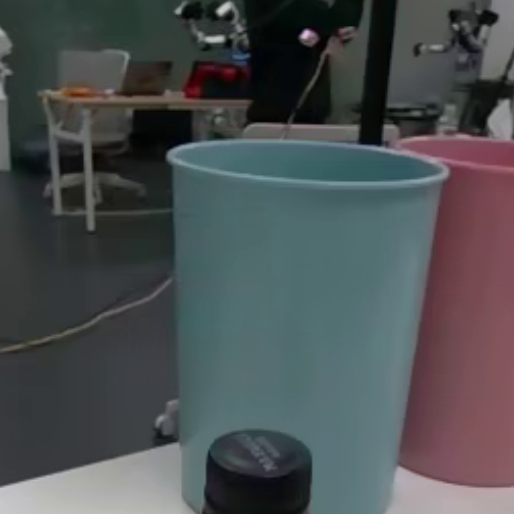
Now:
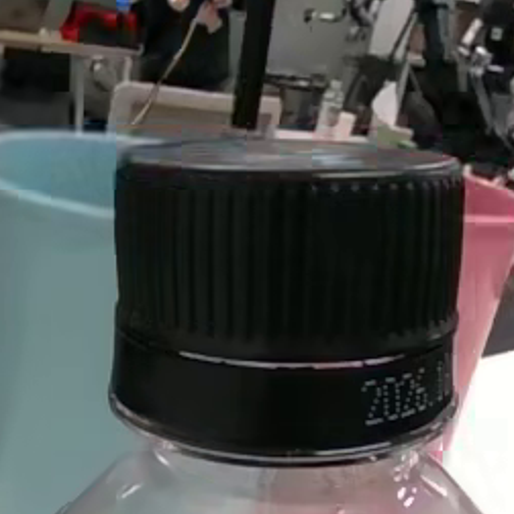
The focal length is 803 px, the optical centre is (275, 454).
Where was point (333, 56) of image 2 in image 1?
[445, 85]
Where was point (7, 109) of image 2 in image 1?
[136, 168]
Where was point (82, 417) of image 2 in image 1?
[271, 350]
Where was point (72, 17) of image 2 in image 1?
[193, 76]
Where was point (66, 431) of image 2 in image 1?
[258, 363]
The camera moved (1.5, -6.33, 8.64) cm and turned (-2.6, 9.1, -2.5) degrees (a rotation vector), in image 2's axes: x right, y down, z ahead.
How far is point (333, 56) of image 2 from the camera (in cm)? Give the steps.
In image 1: (445, 85)
Lens distortion: small
Without the rotation = (445, 85) rotated by (2.6, -9.1, 2.5) degrees = (334, 54)
Parallax in y = 54 - 56 = -2 px, too small to triangulate
Depth ≈ 690.0 cm
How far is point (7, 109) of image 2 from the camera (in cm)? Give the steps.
In image 1: (136, 168)
Lens distortion: small
Without the rotation = (136, 168) rotated by (2.6, -9.1, 2.5) degrees = (10, 104)
Parallax in y = 104 - 109 = -5 px, too small to triangulate
Depth ≈ 567.4 cm
